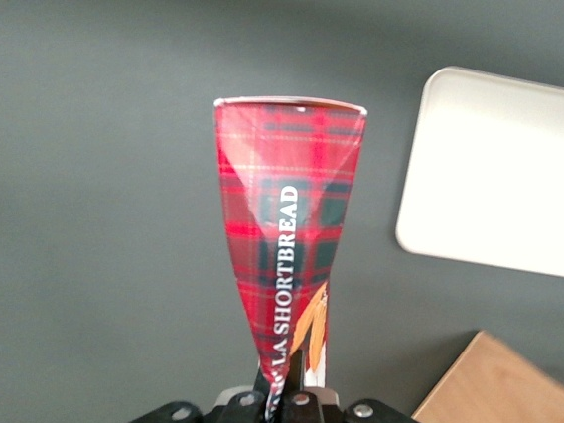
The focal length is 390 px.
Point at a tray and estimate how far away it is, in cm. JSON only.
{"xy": [514, 174], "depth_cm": 57.0}
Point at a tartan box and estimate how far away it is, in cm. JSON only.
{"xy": [287, 239], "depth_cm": 10.6}
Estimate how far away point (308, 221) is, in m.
0.105
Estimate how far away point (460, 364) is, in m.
0.590
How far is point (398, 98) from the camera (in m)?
0.546
